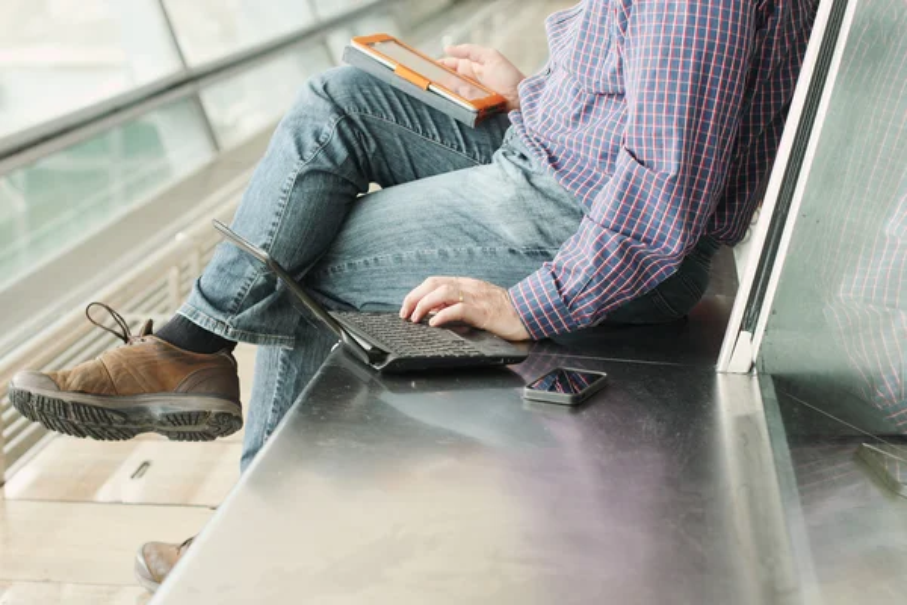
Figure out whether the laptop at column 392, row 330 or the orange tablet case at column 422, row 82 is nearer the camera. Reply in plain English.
Looks like the laptop.

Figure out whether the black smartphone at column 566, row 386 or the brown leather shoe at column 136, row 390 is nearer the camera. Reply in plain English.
Looks like the black smartphone.

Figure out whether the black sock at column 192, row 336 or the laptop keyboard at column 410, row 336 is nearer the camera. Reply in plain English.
Looks like the laptop keyboard.

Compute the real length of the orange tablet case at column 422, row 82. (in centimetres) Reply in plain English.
22 cm, roughly.

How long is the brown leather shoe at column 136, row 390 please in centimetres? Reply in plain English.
Maybe 29 cm.

